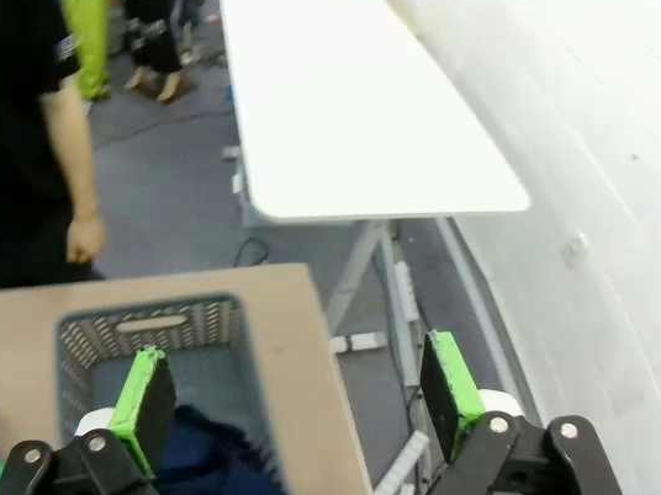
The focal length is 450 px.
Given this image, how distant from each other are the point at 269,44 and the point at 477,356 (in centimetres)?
135.8

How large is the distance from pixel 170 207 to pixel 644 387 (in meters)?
1.879

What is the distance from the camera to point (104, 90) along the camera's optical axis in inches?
85.83

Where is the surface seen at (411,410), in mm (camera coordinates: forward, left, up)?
(1507, -290, -575)

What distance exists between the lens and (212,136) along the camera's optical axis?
2.165 meters

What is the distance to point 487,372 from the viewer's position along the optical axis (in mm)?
1663

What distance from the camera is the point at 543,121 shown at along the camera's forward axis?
1406 millimetres

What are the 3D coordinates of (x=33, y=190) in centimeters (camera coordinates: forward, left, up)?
(64.5, 50.2, 10.0)

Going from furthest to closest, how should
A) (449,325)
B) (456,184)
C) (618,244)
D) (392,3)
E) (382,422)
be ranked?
(392,3)
(449,325)
(382,422)
(618,244)
(456,184)

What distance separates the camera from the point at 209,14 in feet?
9.513

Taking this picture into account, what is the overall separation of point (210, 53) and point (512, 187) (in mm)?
2290

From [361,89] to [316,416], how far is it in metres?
0.785

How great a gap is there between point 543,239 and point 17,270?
1.562 m

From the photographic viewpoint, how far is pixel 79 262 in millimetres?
794

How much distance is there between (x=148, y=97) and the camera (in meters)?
2.269

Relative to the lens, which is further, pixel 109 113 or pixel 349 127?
pixel 109 113

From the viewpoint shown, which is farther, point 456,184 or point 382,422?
point 382,422

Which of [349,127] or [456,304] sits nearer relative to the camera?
[349,127]

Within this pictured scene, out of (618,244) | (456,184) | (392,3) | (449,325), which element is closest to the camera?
(456,184)

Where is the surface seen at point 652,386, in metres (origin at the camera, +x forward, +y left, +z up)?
(1.018, -0.937, -0.393)

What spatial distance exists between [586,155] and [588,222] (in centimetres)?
20.8

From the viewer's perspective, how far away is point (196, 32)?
274.1cm

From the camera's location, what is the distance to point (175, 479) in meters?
0.396
